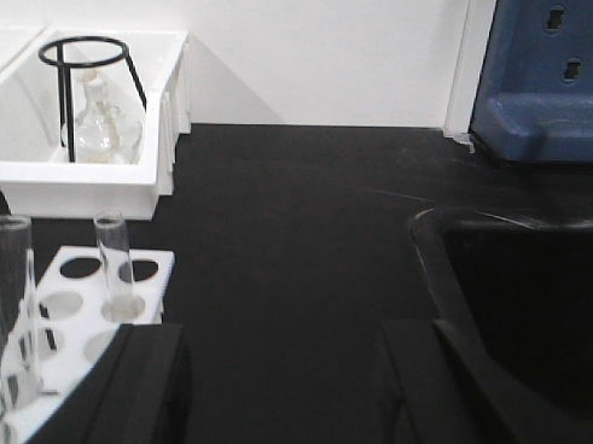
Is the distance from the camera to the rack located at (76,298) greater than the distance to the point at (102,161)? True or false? False.
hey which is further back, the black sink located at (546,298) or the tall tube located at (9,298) The black sink.
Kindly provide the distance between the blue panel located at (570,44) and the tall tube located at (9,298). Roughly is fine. Approx. 632 millimetres.
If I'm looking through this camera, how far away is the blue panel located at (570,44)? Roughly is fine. Approx. 667 millimetres.
